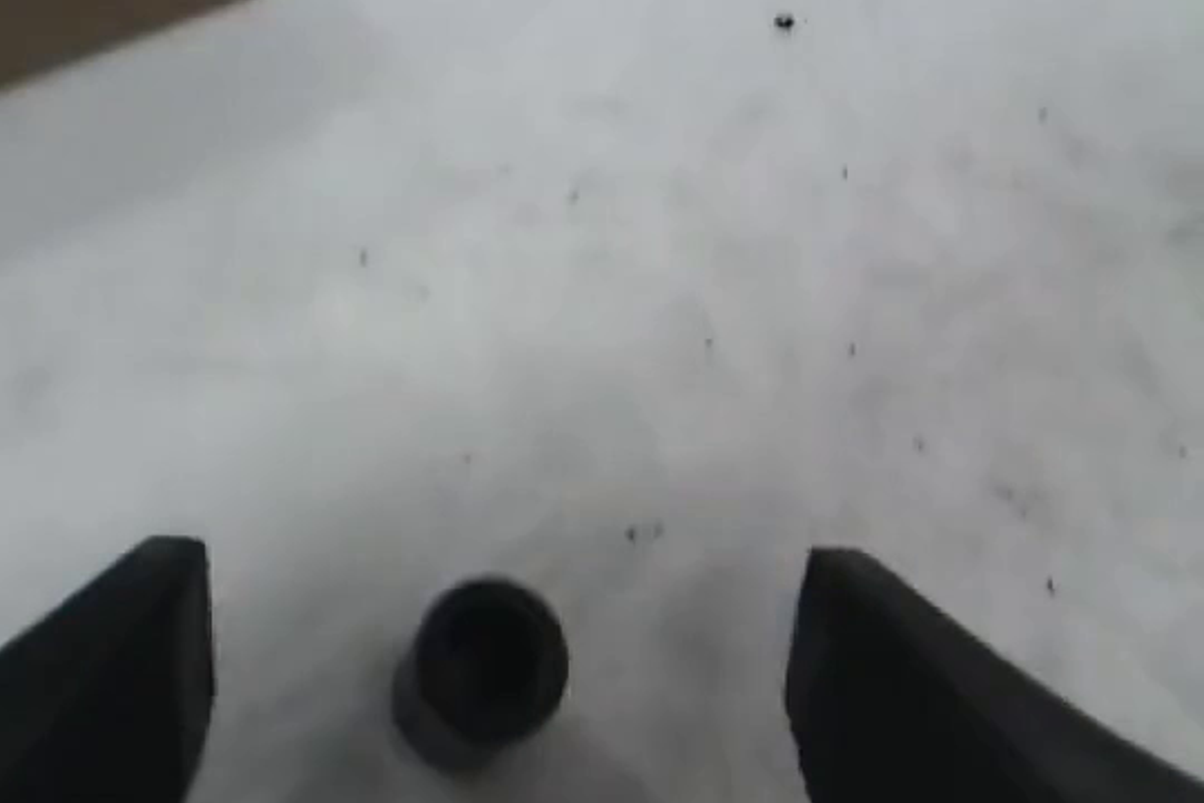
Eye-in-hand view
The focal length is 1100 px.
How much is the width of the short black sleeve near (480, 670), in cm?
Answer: 1.7 cm
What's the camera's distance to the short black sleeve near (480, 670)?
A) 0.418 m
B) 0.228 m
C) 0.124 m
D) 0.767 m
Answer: C) 0.124 m
